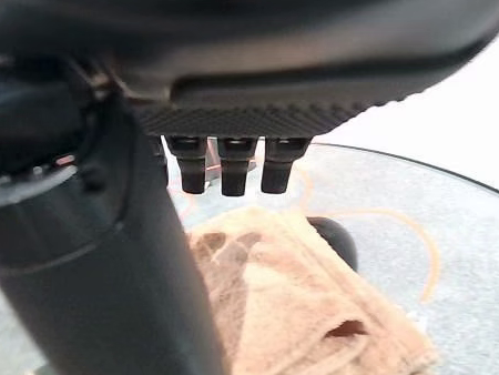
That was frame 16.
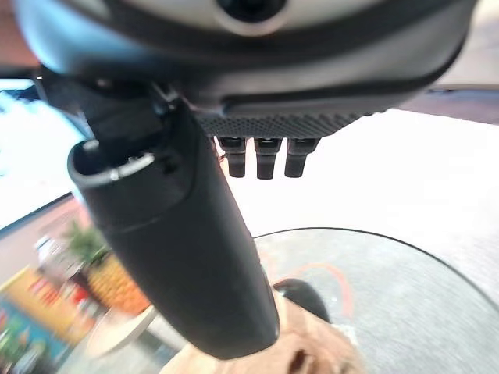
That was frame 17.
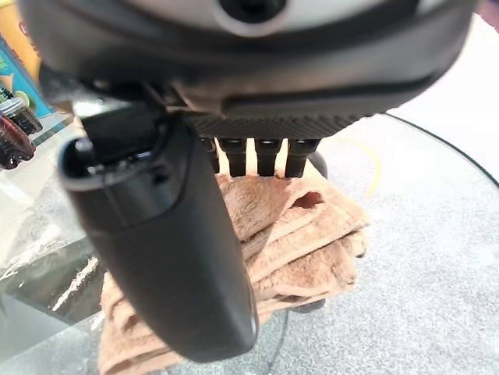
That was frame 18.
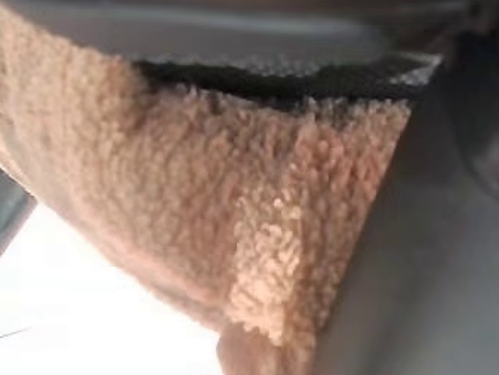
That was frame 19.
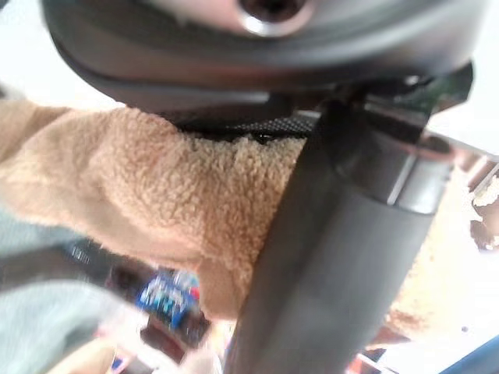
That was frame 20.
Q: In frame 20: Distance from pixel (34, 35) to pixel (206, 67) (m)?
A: 0.228
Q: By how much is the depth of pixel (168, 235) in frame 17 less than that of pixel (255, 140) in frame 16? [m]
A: 0.047
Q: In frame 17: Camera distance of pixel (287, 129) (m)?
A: 0.081
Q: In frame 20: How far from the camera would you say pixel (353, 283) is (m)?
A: 0.062
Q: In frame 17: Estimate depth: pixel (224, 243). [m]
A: 0.077
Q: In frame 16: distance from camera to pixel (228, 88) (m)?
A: 0.060
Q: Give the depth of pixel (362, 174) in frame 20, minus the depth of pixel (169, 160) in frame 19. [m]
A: -0.026
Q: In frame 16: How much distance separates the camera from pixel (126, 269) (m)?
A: 0.067
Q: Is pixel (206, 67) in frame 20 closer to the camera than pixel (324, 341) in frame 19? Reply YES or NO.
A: YES
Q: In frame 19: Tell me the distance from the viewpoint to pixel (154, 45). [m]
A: 0.069
